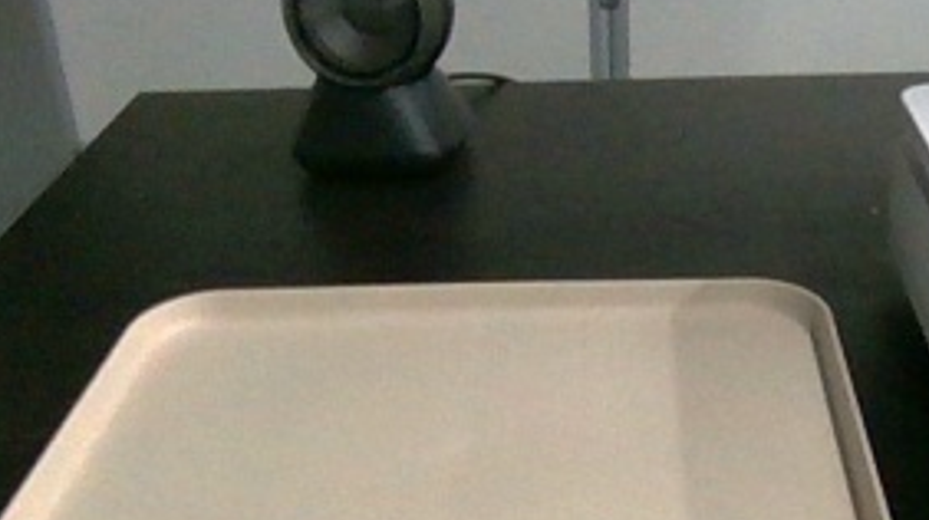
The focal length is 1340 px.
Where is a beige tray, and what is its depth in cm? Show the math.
Pixel: (433, 455)
Edge pixels: (38, 463), (868, 448)
Apparent size = √((868 - 38)² + (463 - 448)²) = 830 px
Actual size ≈ 30.1 cm
Depth = focal length · actual size / apparent size = 1340 · 30.1 / 830 = 48.6 cm
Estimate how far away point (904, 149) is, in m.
0.561
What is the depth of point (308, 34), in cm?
71.3
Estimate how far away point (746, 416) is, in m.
0.513
